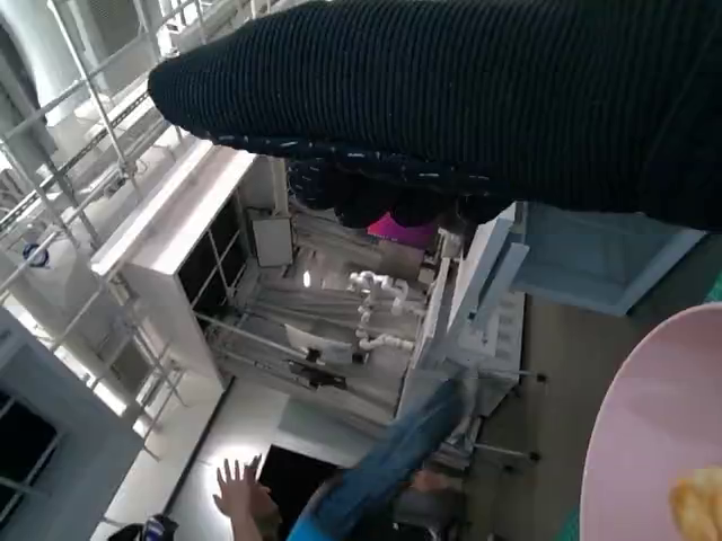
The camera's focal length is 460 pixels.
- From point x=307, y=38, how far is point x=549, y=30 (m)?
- roughly 0.040m
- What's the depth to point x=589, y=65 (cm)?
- roughly 6.6cm
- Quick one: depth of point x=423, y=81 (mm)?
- roughly 74mm
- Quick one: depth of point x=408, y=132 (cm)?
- roughly 7.7cm
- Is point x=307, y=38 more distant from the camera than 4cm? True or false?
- true
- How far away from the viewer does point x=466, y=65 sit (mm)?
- roughly 72mm
